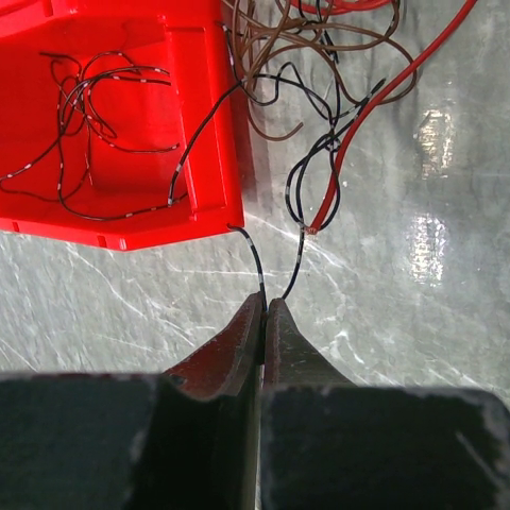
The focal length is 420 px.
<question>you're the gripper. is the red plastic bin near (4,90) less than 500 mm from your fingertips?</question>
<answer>Yes.</answer>
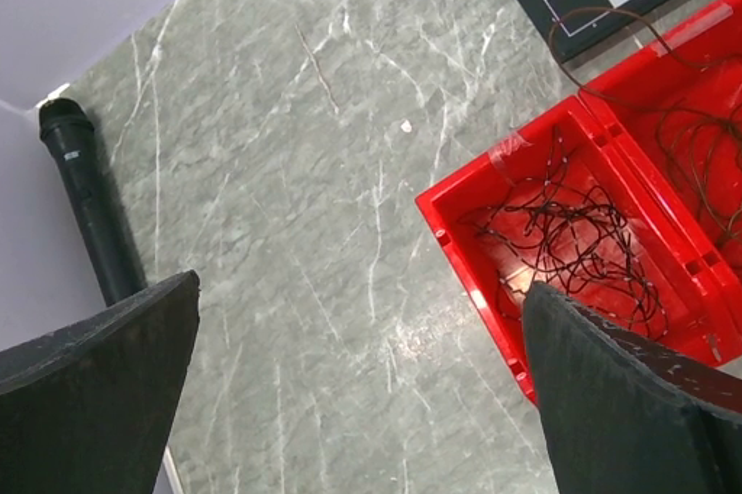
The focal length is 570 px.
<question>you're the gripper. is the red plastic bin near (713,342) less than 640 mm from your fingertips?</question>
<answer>Yes.</answer>
